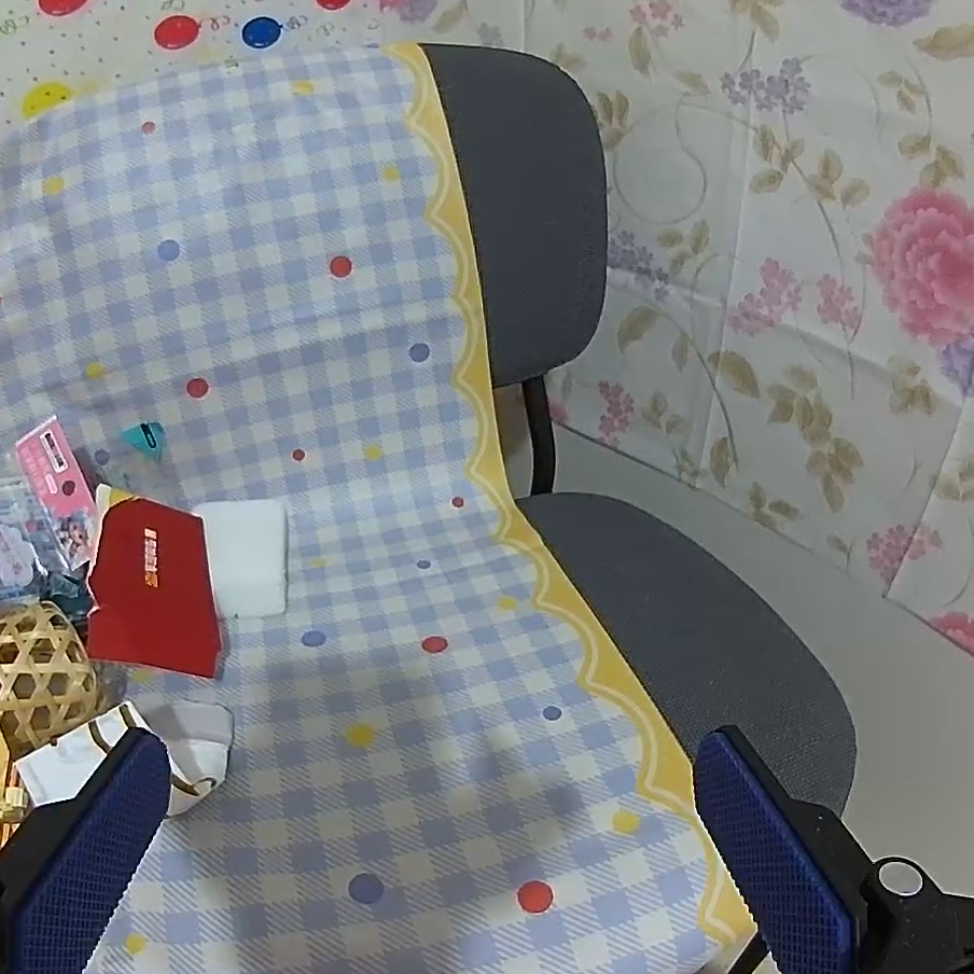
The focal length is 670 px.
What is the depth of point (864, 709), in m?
0.525
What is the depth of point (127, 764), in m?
0.095
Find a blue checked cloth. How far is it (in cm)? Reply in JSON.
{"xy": [430, 880], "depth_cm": 26.6}
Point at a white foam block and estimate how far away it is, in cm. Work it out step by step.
Pixel: (245, 530)
Endpoints: (208, 560), (286, 556)
Size in pixels = √((286 − 208)² + (560 − 556)²) = 78 px
True size ≈ 5.1 cm
Distance from the camera = focal length × true size / size in pixels = 670 × 5.1 / 78 = 43.8 cm
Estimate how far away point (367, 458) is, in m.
0.494
